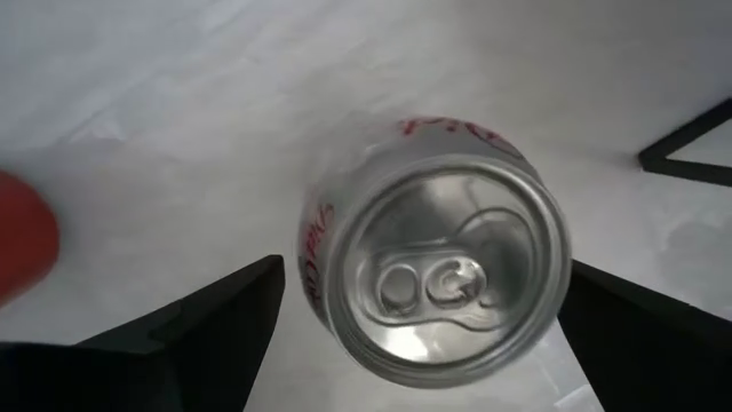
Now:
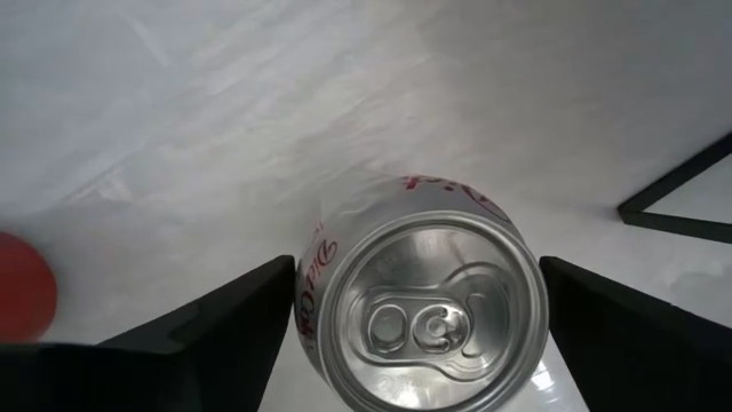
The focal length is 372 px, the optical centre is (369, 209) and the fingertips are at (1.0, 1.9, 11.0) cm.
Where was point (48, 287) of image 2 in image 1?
[49, 229]
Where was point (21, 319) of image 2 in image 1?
[23, 261]
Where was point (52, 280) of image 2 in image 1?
[52, 222]
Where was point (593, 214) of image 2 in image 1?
[611, 162]
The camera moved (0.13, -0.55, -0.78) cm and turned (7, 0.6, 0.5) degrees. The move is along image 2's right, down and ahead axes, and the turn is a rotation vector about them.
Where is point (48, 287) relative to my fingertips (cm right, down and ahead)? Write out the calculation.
Same point in image 1: (49, 229)
Lens distortion: small, but there's too little parallax to triangulate reliably
Depth ≈ 17.3 cm
Right of the camera ≈ -15.1 cm
Down from the camera ≈ 3.7 cm
Offset = (right, down, depth) − fingertips = (-15.1, 3.7, 17.3) − (1.0, 1.9, 11.0) = (-16.1, 1.8, 6.3) cm
Would the fingertips close on that exact spot? no
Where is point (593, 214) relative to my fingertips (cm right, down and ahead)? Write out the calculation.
Same point in image 1: (611, 162)
Lens distortion: small
Corrected for the turn = (611, 162) rotated by (-7, -0.6, -0.5) degrees = (603, 206)
Parallax in x = 603 − 593 = 10 px
Pixels from centre = 603 − 369 = 234 px
Depth = (focal length × move right − pixels from centre × move ahead) ÷ parallax = (372 × 0.13 − 234 × (-0.78)) ÷ 10 = (48.36 − (-182.52)) ÷ 10 = 230.88 ÷ 10 = 23.1 cm
Right of the camera ≈ 14.1 cm
Down from the camera ≈ 0.3 cm
Offset = (right, down, depth) − fingertips = (14.1, 0.3, 23.1) − (1.0, 1.9, 11.0) = (13.1, -1.6, 12.1) cm
Would the fingertips close on that exact spot? no
